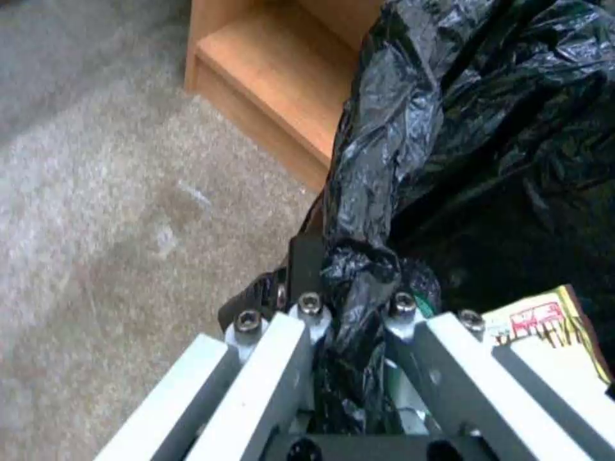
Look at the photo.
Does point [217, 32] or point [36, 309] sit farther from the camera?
Point [217, 32].
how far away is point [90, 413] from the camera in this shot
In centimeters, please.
27.5 cm.
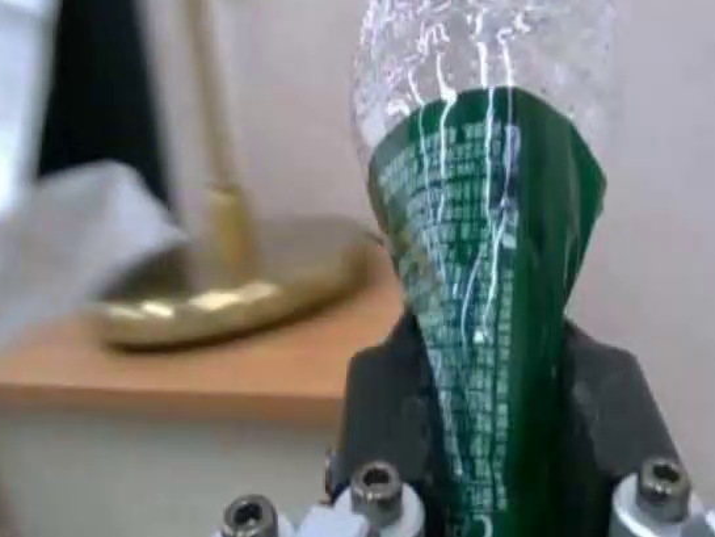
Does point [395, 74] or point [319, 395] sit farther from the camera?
Point [319, 395].
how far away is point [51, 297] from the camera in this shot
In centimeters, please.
71.2 cm.
